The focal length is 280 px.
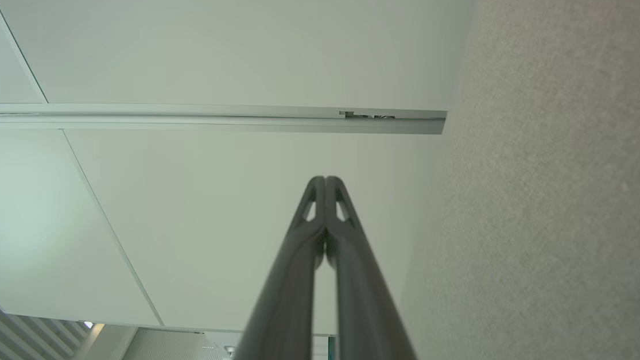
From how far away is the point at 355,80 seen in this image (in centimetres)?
62.6

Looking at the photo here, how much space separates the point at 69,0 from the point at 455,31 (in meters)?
0.81

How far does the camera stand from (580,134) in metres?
0.15

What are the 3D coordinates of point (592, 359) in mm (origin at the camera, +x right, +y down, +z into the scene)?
(151, 100, 145)

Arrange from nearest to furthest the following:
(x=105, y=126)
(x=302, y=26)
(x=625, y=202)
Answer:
(x=625, y=202)
(x=302, y=26)
(x=105, y=126)

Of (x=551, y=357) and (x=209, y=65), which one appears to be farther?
(x=209, y=65)

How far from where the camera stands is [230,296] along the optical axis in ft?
3.65

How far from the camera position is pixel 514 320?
21.1 centimetres

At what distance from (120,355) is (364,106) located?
3116 millimetres

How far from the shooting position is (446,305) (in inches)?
13.30

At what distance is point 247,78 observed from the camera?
64.3 centimetres

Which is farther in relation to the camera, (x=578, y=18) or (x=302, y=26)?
(x=302, y=26)

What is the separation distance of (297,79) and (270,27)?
0.12 metres

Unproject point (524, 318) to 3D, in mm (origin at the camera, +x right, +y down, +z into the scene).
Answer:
(149, 101, 198)

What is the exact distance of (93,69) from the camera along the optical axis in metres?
0.65

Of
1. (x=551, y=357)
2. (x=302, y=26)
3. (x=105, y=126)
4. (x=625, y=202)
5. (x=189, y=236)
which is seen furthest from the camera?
(x=189, y=236)

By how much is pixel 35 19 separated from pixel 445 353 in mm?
1000

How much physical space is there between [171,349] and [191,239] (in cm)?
220.3

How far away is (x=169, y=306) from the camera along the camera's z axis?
117.0cm

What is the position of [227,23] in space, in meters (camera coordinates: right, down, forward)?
(-0.194, -0.327, 0.578)

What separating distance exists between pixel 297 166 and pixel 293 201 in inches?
4.82

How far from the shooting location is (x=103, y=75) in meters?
0.66

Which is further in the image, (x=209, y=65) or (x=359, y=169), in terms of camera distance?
(x=359, y=169)
